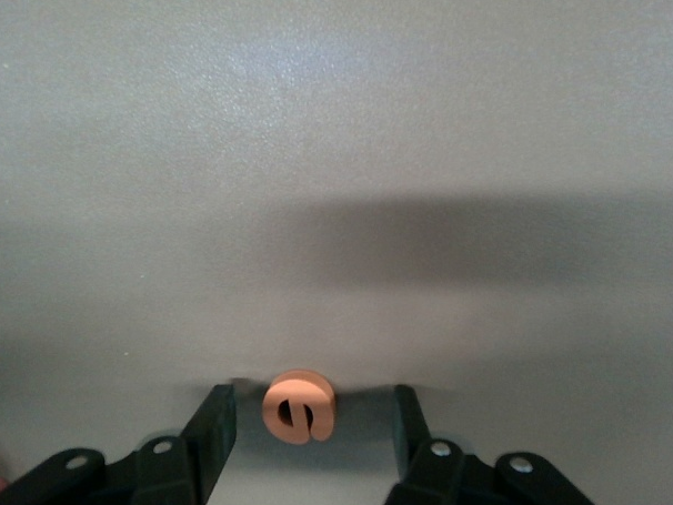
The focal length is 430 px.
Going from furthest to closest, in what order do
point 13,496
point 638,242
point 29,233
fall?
1. point 29,233
2. point 638,242
3. point 13,496

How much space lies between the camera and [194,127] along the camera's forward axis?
0.142 metres

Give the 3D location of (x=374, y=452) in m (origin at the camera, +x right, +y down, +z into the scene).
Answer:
(0.014, 0.074, 0.158)

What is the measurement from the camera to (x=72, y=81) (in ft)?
0.469

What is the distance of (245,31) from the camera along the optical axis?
0.134 metres

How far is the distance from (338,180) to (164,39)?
0.234 ft

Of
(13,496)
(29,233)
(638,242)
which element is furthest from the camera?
(29,233)

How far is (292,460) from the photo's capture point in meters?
0.163

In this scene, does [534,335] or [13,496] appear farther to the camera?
[534,335]

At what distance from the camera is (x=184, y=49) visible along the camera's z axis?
0.451ft

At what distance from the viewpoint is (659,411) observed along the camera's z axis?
14.4 centimetres

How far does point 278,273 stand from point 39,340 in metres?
0.097

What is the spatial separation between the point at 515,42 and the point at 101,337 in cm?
17.3

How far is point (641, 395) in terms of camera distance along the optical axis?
144 millimetres

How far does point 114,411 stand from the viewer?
0.545ft

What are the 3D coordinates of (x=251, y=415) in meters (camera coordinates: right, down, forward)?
(-0.032, 0.061, 0.160)

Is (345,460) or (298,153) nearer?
(298,153)

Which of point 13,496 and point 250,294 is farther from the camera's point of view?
point 250,294

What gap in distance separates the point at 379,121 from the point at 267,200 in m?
0.045

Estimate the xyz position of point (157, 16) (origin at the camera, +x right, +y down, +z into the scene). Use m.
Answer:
(-0.057, -0.075, 0.136)

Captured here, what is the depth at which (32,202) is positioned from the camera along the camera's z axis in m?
0.152

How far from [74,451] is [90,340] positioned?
62 mm

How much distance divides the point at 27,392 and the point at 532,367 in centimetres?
19.0
